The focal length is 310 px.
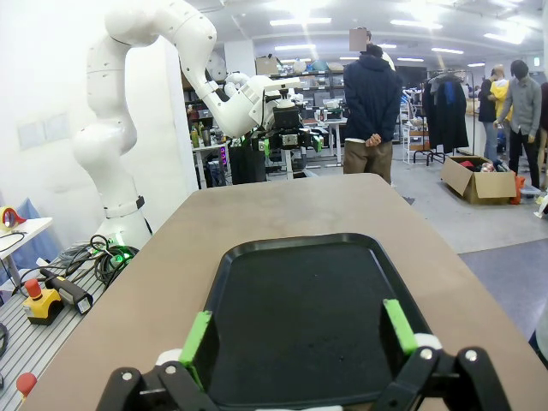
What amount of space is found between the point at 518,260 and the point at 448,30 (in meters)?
4.47

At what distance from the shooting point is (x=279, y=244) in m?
0.52

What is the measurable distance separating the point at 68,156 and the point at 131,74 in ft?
2.60

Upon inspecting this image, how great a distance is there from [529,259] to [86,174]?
10.824 ft

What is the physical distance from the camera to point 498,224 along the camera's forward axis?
231.3 centimetres

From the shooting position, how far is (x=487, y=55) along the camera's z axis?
14.719 ft

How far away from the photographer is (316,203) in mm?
706

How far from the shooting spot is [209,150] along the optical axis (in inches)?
123.47

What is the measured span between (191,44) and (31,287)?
67.8 cm

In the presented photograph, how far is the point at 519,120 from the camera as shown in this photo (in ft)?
7.93

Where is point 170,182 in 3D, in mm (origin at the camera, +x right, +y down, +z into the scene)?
(-616, -206, 1898)

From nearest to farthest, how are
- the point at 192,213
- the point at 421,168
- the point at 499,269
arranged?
the point at 192,213
the point at 499,269
the point at 421,168

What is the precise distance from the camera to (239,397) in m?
0.25

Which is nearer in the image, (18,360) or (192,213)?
(18,360)

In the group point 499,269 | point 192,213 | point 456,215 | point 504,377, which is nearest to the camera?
point 504,377

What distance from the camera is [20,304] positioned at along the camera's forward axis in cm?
63.5

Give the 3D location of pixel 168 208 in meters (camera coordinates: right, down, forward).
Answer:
(-0.651, -0.045, 1.960)

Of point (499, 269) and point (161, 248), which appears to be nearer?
point (161, 248)

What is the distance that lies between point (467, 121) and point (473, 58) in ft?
5.55

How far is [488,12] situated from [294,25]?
329.2 cm

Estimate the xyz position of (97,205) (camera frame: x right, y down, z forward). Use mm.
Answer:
(-1262, -70, 2068)

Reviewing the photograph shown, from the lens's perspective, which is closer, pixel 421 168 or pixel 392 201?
pixel 392 201

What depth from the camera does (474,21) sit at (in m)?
3.59
